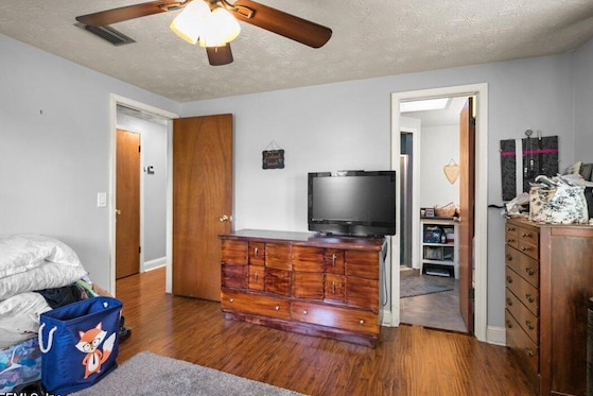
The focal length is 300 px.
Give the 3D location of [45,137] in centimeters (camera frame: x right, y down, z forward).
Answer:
(-208, -50, 241)

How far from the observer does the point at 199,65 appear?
2.67 metres

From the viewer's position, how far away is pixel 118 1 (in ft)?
5.76

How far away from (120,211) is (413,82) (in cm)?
424

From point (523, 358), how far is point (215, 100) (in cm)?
382

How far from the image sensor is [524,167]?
8.72 feet

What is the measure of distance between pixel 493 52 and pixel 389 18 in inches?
43.9

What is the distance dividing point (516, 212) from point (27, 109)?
3903 millimetres

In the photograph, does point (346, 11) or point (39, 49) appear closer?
point (346, 11)

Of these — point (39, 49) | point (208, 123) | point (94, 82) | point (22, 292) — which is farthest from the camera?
point (208, 123)

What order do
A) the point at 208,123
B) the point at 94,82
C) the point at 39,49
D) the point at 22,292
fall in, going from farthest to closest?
the point at 208,123
the point at 94,82
the point at 39,49
the point at 22,292

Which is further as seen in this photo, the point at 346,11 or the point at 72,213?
the point at 72,213

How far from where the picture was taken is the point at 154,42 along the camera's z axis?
7.40ft

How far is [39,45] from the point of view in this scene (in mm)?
2276

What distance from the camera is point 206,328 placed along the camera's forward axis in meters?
2.87

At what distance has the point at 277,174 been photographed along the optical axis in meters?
3.46

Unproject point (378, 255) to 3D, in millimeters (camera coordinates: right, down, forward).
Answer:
(670, 472, 2553)

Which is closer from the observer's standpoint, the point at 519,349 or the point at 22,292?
the point at 22,292

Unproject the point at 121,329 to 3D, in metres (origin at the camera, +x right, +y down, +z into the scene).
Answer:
(-1.55, 1.16, 2.64)

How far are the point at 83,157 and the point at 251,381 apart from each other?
2.41 meters

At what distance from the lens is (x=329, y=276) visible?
270cm

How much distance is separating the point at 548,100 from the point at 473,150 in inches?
25.8

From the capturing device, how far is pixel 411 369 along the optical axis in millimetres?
2304
